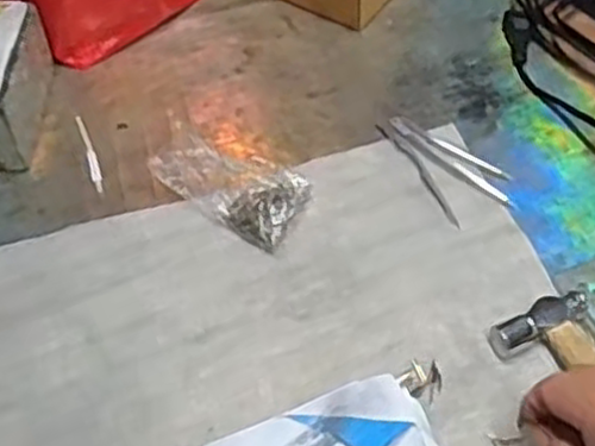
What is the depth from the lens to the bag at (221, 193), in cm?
54.9
